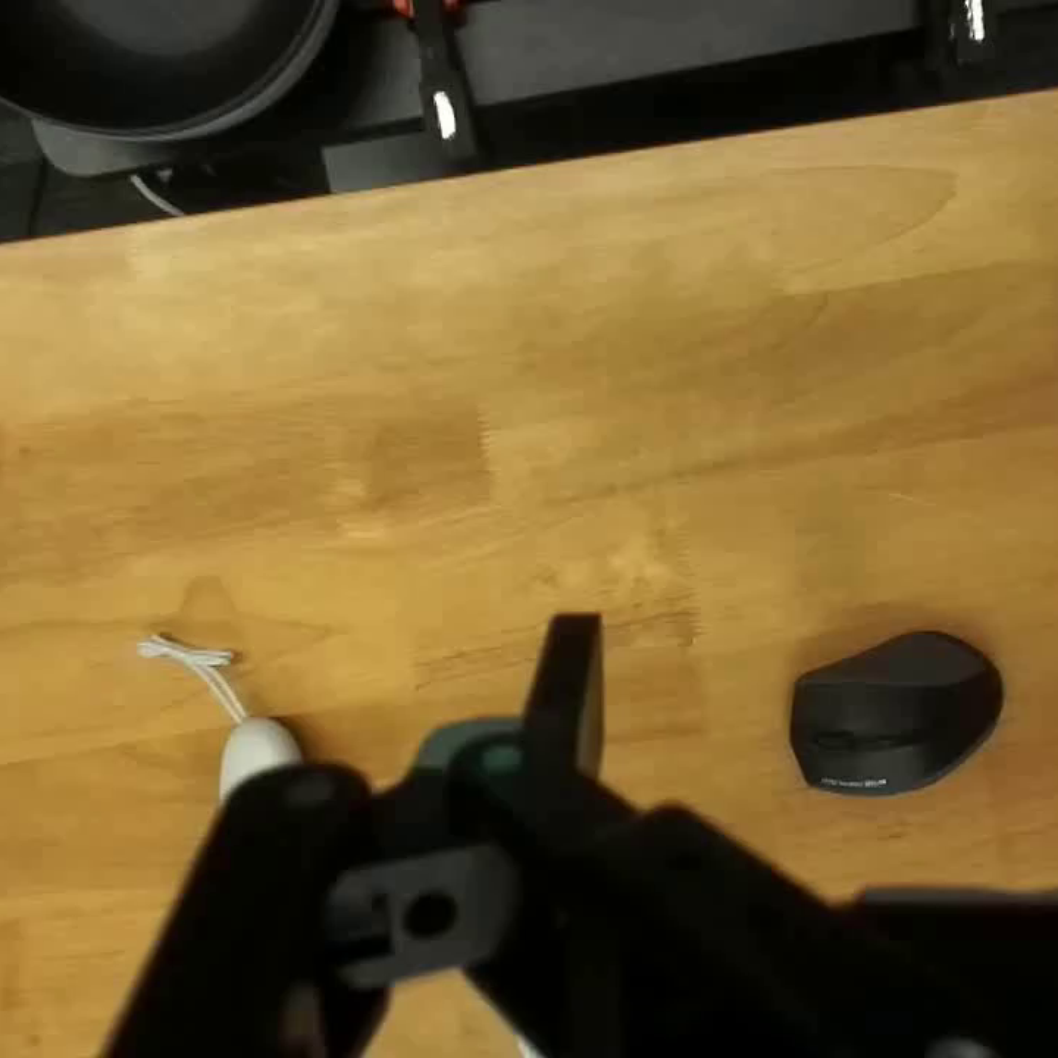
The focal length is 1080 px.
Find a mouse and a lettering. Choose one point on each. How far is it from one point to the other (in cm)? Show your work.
Mouse: pixel (898, 710), depth ≈ 48.9 cm
Lettering: pixel (854, 783), depth ≈ 49.8 cm
Gap in the image plane ≈ 4.0 cm
Depth gap = 49.8 - 48.9 = 0.9 cm
Distance = √(gap in the image plane² + depth gap²) = √(4.0² + 0.9²) = 4.1 cm
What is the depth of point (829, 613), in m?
0.515
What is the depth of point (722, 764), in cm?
52.2
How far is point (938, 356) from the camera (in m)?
0.501
